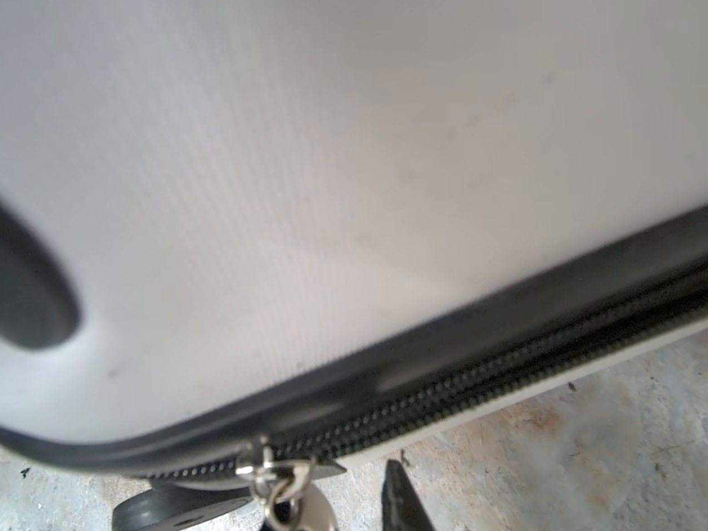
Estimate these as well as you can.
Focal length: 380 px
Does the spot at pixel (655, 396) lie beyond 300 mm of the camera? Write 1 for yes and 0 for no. 0
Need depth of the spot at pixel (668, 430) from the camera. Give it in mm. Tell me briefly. Roughly 178 mm from the viewpoint.
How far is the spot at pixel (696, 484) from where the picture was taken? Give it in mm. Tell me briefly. It's roughly 168 mm from the lens.
